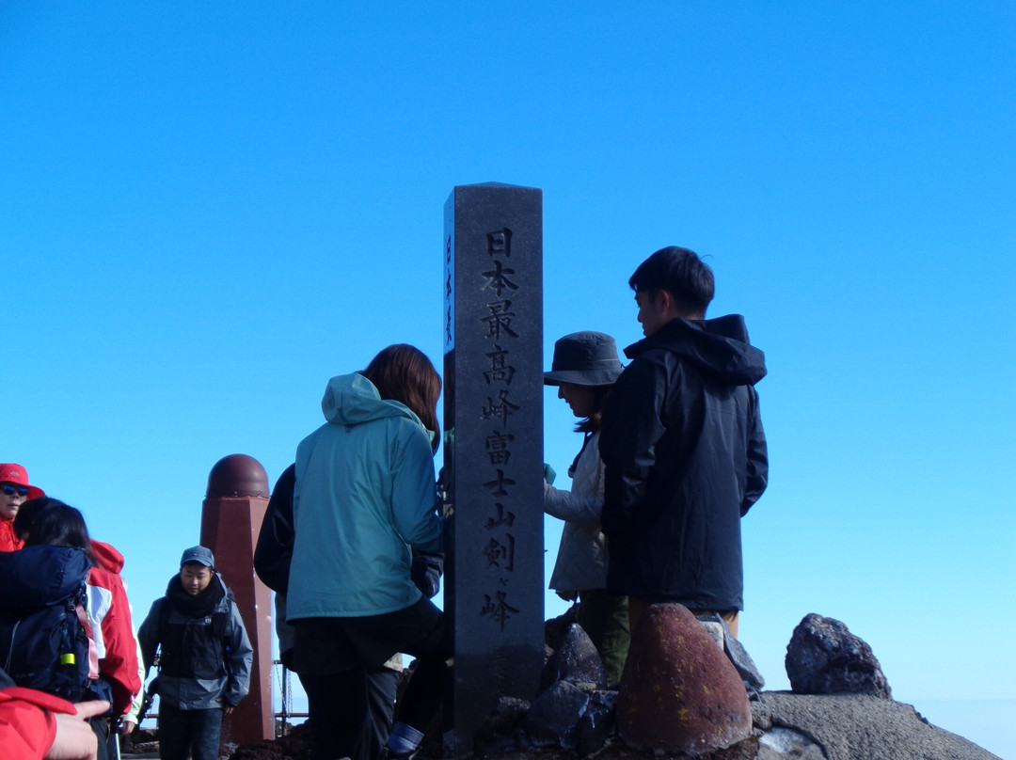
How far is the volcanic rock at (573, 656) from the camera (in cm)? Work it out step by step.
Opposite edges: (576, 623), (576, 684)
True span ≈ 25.8 cm
Span in pixels = 684 − 623 = 61 px
Focal length ≈ 1030 px
Depth = focal length × true span / span in pixels = 1030 × 25.8 / 61 = 435.6 cm
